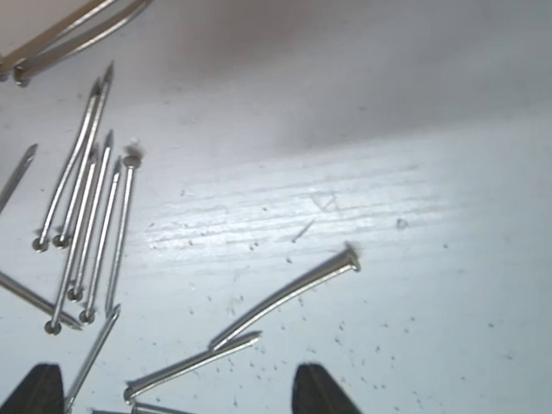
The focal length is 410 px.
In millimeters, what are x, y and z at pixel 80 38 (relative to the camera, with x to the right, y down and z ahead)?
(-65, -53, 124)

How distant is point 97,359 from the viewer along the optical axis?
0.620 feet

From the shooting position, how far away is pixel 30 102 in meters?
0.134

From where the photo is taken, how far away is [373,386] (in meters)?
0.186

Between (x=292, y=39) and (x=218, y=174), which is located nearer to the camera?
(x=292, y=39)

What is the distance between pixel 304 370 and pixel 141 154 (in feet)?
0.278

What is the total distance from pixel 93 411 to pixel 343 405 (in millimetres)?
165

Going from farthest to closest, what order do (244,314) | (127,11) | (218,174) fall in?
(244,314), (218,174), (127,11)

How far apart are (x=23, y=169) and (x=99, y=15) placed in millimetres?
67

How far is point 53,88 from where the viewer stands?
0.433ft

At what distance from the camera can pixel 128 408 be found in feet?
0.662

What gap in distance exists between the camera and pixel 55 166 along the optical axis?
0.146 m

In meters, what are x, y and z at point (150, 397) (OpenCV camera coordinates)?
(-0.060, 0.083, 0.197)

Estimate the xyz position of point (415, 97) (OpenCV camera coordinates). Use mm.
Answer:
(40, -31, 135)

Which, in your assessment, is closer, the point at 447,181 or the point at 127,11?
the point at 127,11

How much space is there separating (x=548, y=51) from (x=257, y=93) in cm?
7.8

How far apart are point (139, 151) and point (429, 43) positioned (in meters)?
0.096

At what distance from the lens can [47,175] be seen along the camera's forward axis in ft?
0.483

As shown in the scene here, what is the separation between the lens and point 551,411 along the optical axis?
187 mm

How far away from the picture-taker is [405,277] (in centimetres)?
16.3

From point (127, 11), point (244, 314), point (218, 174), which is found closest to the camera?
point (127, 11)

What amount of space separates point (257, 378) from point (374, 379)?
0.149ft

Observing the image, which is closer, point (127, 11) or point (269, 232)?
point (127, 11)
